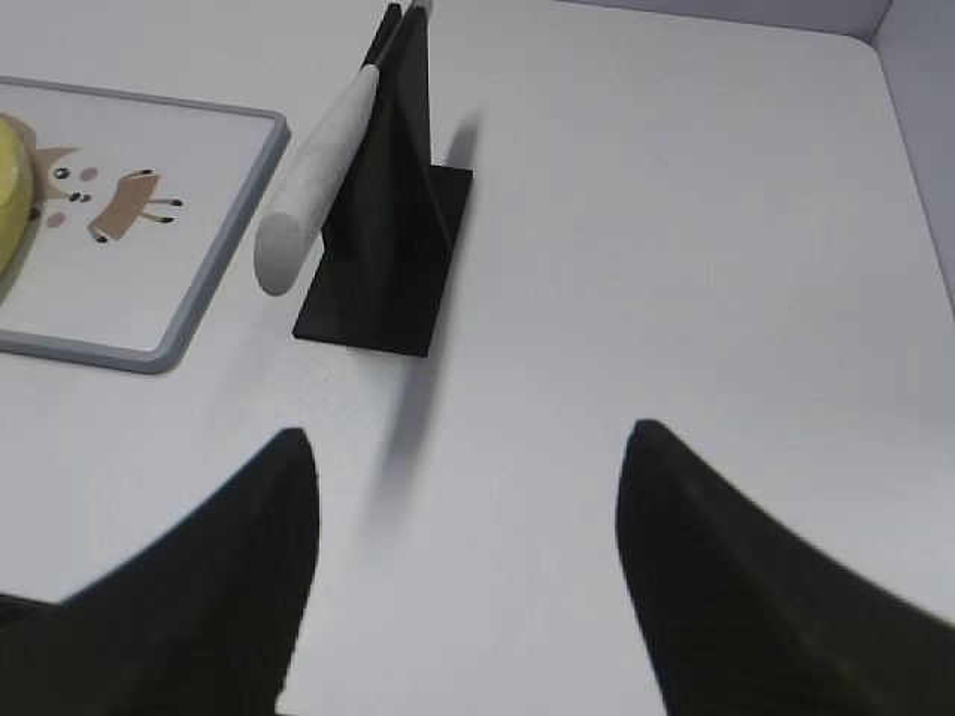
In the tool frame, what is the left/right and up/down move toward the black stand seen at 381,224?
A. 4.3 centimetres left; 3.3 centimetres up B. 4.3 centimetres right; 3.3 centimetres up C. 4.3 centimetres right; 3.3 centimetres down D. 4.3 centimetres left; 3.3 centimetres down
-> D.
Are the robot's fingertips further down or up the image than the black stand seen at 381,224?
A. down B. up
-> A.
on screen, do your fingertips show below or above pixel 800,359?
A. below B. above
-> A.
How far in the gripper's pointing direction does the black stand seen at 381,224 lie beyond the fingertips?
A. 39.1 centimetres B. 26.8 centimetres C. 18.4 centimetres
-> B.
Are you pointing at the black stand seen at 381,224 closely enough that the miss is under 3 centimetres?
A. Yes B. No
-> B.
